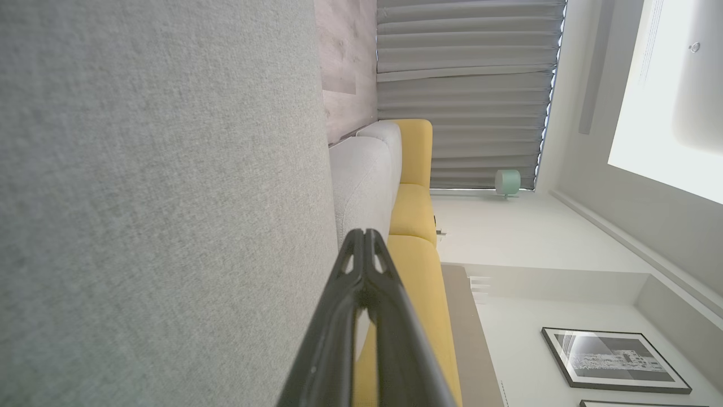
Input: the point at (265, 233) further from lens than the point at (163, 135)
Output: Yes
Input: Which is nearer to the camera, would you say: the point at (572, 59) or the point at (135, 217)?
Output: The point at (135, 217)
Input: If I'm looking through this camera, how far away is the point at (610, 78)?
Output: 2593 millimetres
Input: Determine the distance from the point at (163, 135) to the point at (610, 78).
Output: 3781 millimetres
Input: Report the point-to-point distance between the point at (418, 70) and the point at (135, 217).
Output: 3697 millimetres
